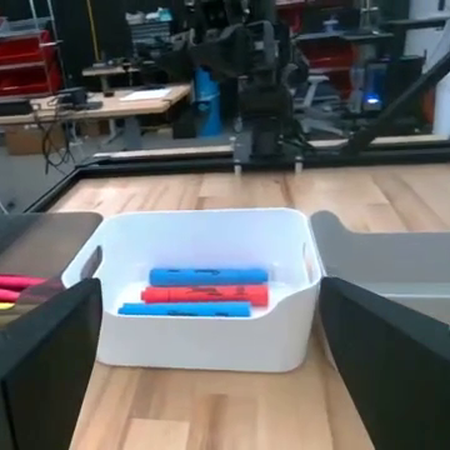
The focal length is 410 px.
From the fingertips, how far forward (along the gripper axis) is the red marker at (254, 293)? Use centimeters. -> Around 23.3 centimeters
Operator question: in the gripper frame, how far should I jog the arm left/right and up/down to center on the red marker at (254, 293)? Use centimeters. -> Right by 5.9 centimeters, then down by 12.7 centimeters
